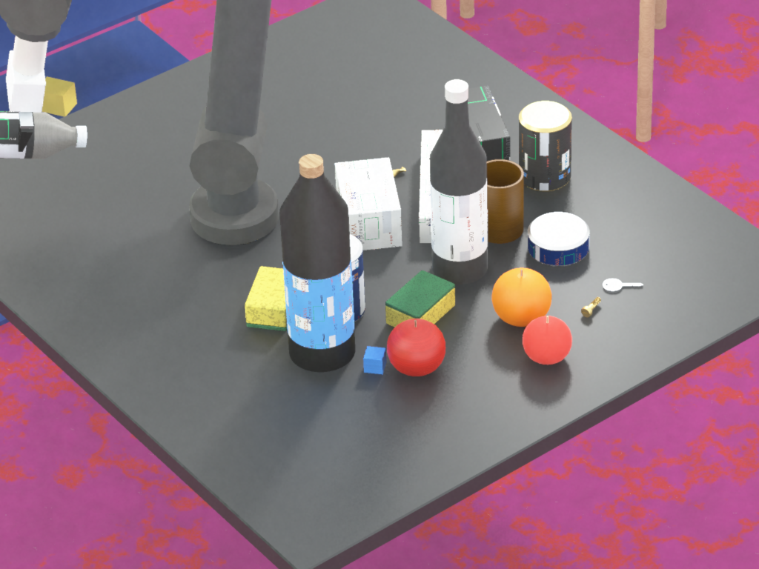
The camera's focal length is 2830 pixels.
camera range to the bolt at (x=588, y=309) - 378 cm
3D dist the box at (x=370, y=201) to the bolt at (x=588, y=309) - 35 cm
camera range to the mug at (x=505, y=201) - 387 cm
